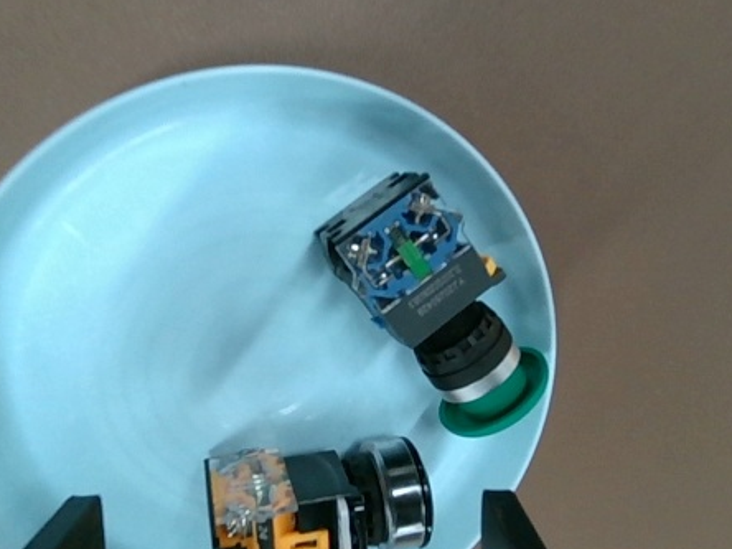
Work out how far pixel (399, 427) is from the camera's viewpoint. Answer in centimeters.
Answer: Roughly 22.3 cm.
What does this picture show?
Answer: Two industrial-style switches lie on a light blue plate on a brown surface, with the dark tips of a gripper at the bottom edge.
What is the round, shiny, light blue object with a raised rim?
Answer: It is a plate.
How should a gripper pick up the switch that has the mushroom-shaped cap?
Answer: Grip it gently across the sides of its rigid body, avoiding the exposed metal terminals and the cap.
